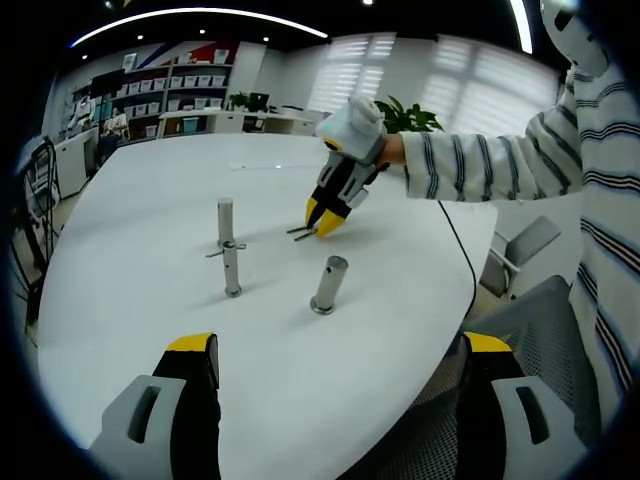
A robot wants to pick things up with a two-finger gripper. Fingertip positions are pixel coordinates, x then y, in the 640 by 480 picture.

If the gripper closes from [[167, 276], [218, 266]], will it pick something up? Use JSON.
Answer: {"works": false, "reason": "finger_hits_object"}

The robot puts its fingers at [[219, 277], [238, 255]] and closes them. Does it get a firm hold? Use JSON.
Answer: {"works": true}

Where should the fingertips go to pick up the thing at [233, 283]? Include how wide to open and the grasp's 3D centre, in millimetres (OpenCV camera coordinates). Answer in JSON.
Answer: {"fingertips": [[217, 266], [252, 272]], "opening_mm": 36, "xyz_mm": [-96, 23, 188]}

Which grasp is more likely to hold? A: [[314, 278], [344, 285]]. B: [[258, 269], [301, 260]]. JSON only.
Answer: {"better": "A", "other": "misses"}

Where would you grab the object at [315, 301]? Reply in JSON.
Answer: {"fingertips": [[311, 279], [347, 289]]}

